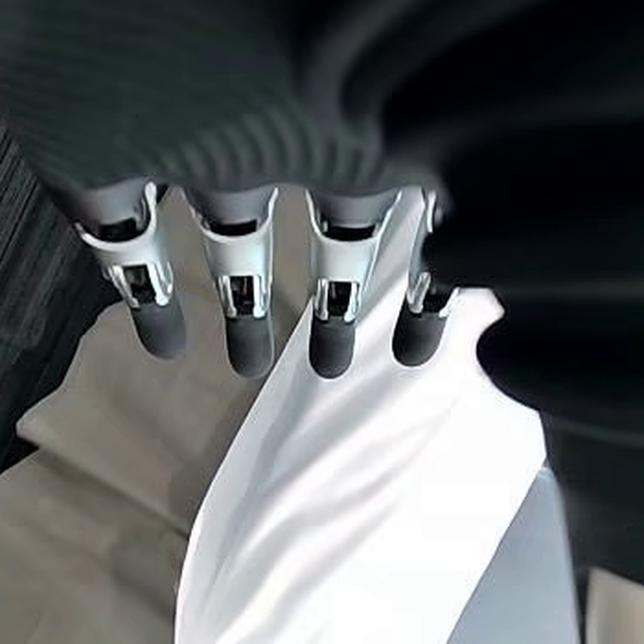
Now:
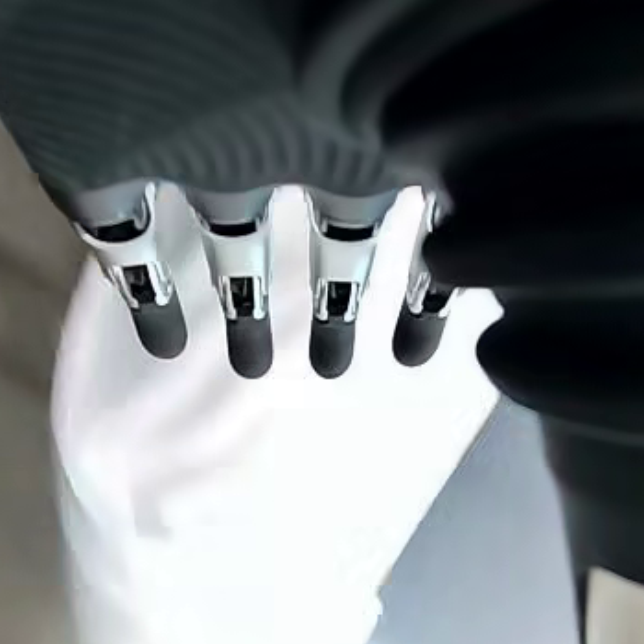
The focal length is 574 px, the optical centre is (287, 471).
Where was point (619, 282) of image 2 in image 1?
on the gripper
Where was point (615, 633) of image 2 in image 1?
on the gripper
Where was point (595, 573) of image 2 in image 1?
on the gripper
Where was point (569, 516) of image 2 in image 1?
on the gripper
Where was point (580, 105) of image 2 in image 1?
on the gripper
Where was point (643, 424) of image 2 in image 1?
on the gripper
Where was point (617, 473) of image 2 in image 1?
on the gripper
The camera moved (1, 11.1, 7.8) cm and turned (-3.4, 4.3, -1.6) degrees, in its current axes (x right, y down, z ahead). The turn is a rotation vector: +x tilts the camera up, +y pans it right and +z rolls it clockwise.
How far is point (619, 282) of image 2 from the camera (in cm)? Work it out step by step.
Same point in image 1: it moves with the camera, so can't triangulate
Estimated depth ≈ 5.2 cm
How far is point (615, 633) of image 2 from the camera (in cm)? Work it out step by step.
Same point in image 1: it moves with the camera, so can't triangulate
Estimated depth ≈ 7.0 cm
